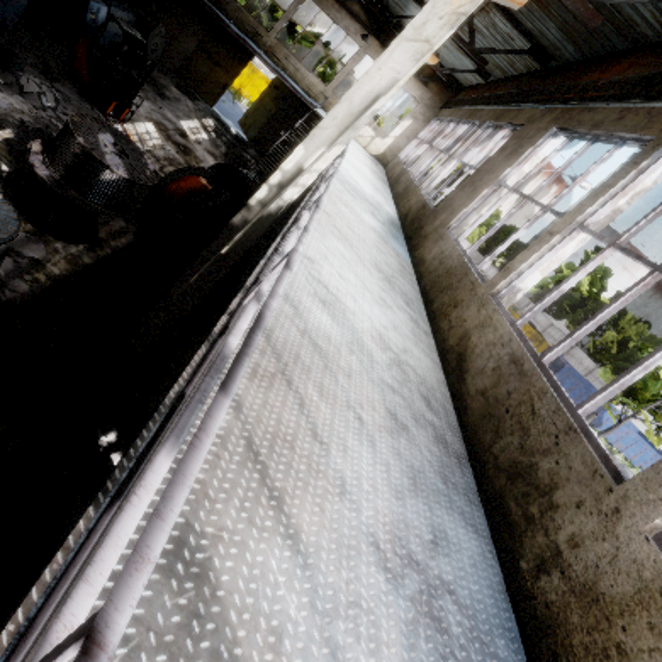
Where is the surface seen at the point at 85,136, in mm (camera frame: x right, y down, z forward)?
(-4563, -3621, 9221)

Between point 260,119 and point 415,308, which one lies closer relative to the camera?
point 415,308

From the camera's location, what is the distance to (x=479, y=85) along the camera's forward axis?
22.3 meters

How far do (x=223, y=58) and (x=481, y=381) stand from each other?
2687 centimetres

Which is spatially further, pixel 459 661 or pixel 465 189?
pixel 465 189

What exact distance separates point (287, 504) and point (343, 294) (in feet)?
11.2

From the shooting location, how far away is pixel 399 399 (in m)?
4.89

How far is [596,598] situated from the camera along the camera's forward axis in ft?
11.2

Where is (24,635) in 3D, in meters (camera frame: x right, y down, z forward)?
(-0.73, 0.71, 1.32)

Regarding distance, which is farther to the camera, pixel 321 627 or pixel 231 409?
pixel 231 409

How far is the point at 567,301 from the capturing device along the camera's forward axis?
176ft

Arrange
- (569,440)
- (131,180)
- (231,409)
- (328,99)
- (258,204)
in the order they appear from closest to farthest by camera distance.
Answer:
(231,409), (569,440), (258,204), (131,180), (328,99)

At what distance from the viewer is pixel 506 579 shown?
3959 mm

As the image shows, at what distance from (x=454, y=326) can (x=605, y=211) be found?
2205mm

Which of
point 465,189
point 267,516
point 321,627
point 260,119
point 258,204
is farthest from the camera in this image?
point 260,119

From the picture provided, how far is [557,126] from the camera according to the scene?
1003 cm

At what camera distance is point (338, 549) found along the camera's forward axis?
2.78 m

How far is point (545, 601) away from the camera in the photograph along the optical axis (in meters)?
3.64

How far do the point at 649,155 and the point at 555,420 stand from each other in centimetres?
382

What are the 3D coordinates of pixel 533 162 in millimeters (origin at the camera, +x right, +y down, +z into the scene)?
(3763, -3243, 10448)

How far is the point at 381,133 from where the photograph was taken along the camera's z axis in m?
50.3

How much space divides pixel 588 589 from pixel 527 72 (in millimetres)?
16287

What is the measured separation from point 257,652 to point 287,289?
305cm
